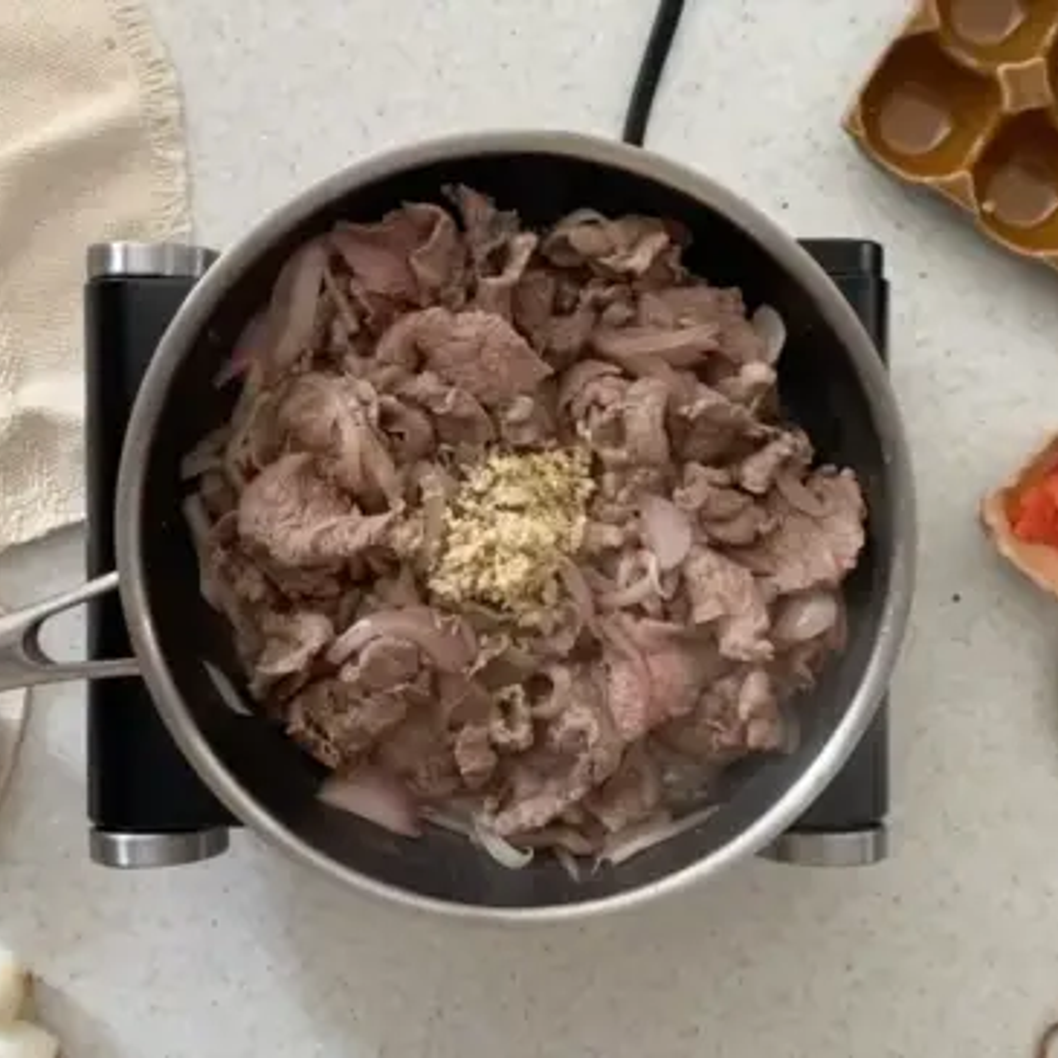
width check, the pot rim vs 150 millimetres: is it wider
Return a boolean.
True
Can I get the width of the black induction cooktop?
Approximately 290 millimetres
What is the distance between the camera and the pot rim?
Approximately 1041 millimetres
